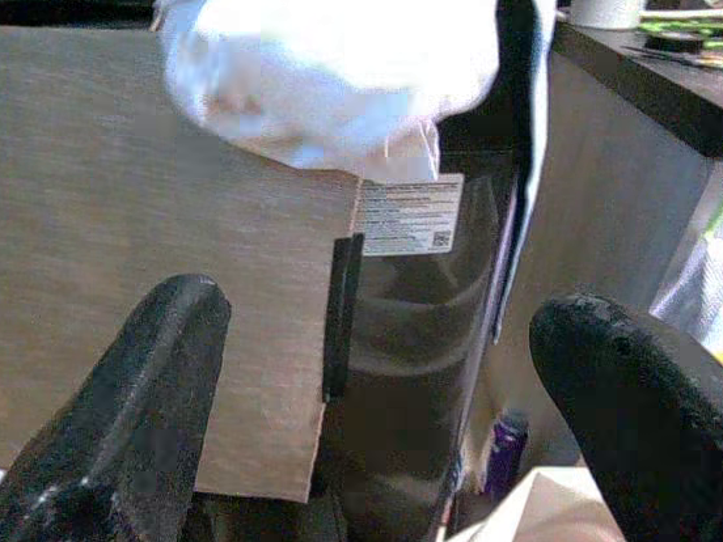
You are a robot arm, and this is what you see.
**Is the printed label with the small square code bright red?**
No, it is white.

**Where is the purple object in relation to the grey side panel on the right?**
The purple object is next to the bottom of the grey side panel.

**Note to self: check how much farther point <278, 322> is from the camera than the spot at <332, 59>. No need to be exact.**
Around 12 cm.

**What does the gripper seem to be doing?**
Reaching toward a bunched white item

